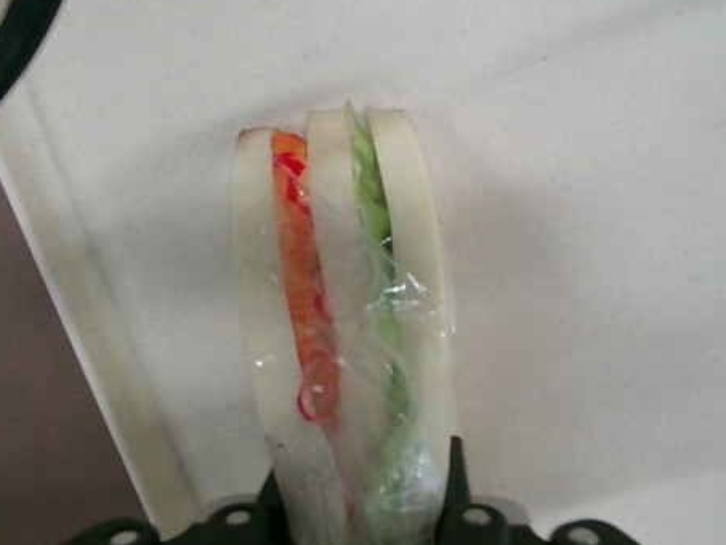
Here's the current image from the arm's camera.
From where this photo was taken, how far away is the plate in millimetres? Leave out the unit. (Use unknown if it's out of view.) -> unknown
Where along the depth axis is pixel 322,428, counting from the camera in millimetres? Leave out the unit. -> 124
What's the depth of the sandwich in this frame in millimetres? Leave out the unit. (Use unknown if it's out of view.) -> 125
